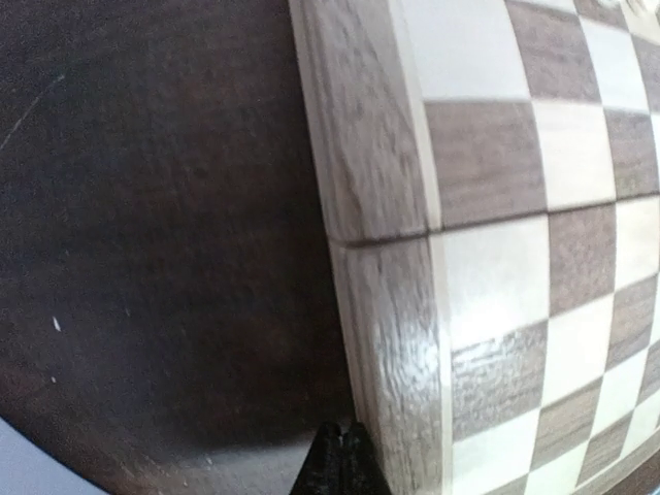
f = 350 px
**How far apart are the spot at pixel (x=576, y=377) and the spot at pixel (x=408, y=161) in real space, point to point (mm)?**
The distance is about 100 millimeters.

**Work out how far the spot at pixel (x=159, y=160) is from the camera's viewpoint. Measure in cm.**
Around 8.3 centimeters.

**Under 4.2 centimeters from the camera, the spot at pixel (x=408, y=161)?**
No

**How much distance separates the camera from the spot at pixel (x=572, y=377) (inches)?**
Roughly 4.0 inches.

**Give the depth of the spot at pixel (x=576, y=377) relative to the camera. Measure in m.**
Approximately 0.101 meters.

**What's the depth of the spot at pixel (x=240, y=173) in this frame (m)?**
0.087 meters.

